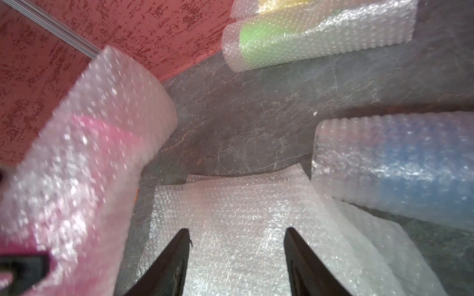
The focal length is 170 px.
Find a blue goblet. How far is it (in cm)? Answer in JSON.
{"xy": [410, 166], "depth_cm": 13.4}
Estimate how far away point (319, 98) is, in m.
0.289
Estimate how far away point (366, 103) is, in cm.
24.4
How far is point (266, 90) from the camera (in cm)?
36.5
